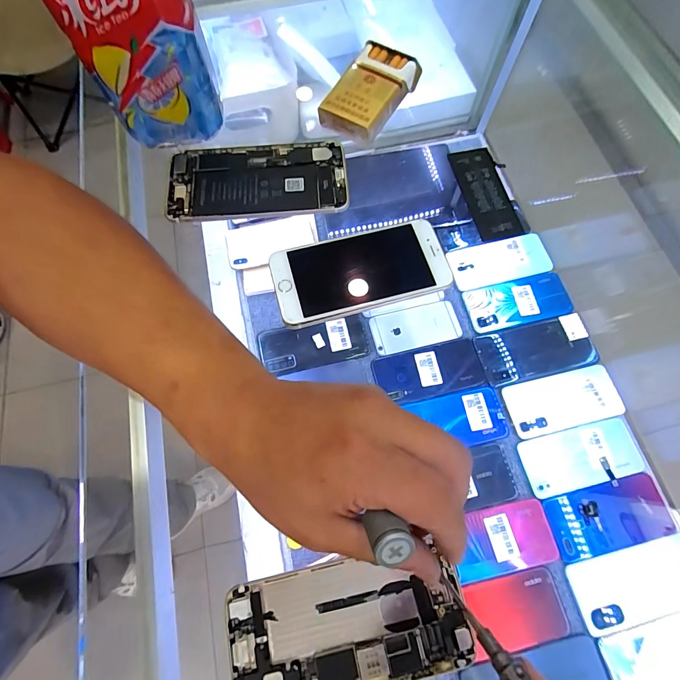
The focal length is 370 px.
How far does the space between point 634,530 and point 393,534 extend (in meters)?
0.502

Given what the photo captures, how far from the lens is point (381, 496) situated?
0.156 meters

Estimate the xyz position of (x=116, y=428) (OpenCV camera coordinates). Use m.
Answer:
(-0.573, 0.227, 0.949)

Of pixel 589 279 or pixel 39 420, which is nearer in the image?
pixel 589 279

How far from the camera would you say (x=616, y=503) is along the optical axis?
480 millimetres

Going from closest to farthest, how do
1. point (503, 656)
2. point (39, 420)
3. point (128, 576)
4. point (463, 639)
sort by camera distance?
1. point (503, 656)
2. point (463, 639)
3. point (128, 576)
4. point (39, 420)

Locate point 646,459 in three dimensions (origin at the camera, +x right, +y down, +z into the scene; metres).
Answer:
(0.413, 0.162, 0.499)

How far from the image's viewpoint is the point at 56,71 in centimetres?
131.3

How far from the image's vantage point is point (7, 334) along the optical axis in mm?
1256

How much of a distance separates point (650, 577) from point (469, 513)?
228 millimetres

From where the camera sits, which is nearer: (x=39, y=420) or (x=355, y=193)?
(x=355, y=193)

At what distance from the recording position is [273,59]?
62.7cm

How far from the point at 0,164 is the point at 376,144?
624mm

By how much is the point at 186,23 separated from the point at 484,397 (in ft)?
1.684

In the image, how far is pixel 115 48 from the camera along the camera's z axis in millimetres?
258

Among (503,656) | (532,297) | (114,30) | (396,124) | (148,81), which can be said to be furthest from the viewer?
(396,124)

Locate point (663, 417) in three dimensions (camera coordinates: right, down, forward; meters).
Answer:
(0.448, 0.107, 0.513)

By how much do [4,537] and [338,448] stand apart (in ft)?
2.327

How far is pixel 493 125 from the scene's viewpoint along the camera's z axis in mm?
703

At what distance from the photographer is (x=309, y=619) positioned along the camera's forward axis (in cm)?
21.9

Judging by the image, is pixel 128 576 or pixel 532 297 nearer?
pixel 532 297

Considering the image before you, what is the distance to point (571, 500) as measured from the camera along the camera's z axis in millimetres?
482

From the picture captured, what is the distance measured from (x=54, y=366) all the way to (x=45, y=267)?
4.185 ft
